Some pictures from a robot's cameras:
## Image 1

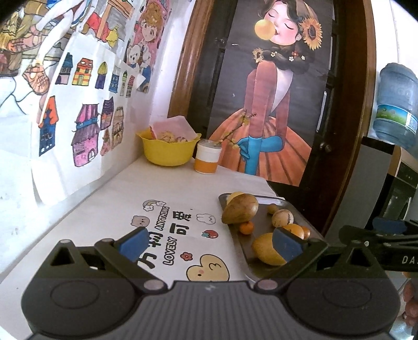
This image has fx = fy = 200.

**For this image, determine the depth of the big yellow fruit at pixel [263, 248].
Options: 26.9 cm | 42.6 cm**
26.9 cm

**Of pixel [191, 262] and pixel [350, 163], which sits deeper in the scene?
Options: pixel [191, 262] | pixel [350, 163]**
pixel [350, 163]

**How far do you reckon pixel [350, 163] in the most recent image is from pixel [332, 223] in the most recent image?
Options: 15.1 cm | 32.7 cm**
32.7 cm

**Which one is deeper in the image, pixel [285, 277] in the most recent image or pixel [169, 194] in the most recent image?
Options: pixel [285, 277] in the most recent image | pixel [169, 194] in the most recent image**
pixel [169, 194] in the most recent image

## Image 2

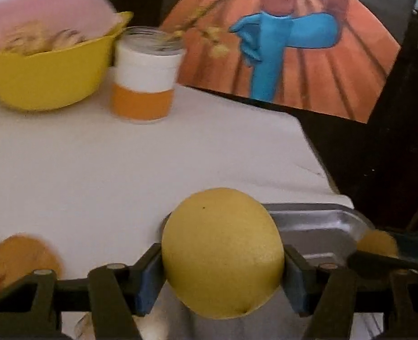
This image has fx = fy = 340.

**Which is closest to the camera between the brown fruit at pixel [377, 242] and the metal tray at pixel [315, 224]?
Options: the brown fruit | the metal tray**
the brown fruit

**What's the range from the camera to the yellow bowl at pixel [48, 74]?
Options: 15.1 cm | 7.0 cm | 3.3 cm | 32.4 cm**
32.4 cm

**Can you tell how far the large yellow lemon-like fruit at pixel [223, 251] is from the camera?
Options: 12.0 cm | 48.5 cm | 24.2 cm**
12.0 cm

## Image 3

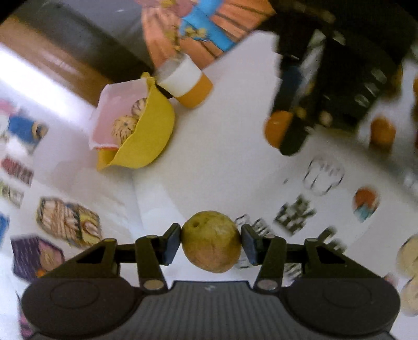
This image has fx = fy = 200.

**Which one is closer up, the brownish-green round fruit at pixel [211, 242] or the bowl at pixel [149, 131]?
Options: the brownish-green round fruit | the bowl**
the brownish-green round fruit

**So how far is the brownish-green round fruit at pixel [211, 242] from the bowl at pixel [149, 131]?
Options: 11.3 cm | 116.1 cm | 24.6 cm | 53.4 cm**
24.6 cm

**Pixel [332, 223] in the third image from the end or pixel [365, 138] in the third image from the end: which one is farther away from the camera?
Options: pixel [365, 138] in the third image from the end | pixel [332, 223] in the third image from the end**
pixel [332, 223] in the third image from the end

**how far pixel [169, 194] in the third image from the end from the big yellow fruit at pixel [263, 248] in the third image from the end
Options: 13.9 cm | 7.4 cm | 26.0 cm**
26.0 cm

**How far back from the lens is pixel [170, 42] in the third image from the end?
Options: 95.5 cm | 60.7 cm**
60.7 cm

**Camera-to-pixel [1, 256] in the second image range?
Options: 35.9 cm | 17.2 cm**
17.2 cm

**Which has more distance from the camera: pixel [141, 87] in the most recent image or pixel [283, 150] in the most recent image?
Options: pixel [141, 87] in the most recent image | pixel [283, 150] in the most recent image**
pixel [141, 87] in the most recent image

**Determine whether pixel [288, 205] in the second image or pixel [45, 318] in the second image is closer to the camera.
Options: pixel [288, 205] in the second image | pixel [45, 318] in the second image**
pixel [45, 318] in the second image

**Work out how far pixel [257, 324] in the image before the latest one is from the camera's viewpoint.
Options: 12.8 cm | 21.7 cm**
21.7 cm

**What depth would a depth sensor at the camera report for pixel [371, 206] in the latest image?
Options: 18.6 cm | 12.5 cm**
12.5 cm

